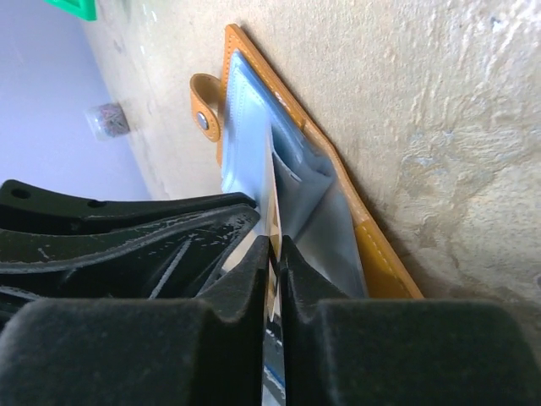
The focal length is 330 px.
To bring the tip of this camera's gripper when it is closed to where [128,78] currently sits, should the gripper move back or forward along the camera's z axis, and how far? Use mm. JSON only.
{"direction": "forward", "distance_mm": 255}

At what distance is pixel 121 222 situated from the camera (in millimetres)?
165

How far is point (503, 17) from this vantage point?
62 millimetres

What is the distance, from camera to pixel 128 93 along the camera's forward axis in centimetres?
44.7

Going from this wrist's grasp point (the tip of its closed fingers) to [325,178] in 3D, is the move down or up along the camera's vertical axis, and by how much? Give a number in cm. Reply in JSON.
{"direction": "up", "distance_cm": 2.6}

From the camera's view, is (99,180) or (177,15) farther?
(99,180)

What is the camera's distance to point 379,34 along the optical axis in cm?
8.5

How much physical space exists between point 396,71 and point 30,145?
725mm

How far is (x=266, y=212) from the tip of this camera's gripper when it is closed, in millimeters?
17

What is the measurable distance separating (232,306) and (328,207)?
6.1cm

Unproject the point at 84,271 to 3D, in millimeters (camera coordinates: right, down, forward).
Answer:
(-88, 30, 151)

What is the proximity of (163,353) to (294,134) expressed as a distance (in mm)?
98

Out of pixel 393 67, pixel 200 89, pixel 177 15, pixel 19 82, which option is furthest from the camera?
pixel 19 82

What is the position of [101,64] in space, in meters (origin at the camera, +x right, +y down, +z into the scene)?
(-0.301, -0.246, 0.566)

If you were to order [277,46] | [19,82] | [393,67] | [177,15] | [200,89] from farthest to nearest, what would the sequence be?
1. [19,82]
2. [177,15]
3. [200,89]
4. [277,46]
5. [393,67]

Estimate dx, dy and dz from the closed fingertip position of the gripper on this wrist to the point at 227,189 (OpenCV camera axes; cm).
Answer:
(-2.8, -2.7, 5.2)

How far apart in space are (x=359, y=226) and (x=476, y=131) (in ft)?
0.15

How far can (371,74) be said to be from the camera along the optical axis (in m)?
0.09

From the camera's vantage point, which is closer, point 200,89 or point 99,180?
point 200,89

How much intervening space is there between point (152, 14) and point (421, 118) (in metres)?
0.23

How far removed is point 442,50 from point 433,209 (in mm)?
41

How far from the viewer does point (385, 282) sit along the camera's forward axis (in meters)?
0.11

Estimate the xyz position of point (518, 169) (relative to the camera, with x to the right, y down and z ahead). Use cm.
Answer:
(5.1, -0.8, 6.9)

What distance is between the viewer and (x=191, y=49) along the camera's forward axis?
0.20 metres

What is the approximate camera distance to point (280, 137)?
12.6 centimetres

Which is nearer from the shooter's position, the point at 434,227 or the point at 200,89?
the point at 434,227

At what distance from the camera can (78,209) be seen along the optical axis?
164 millimetres
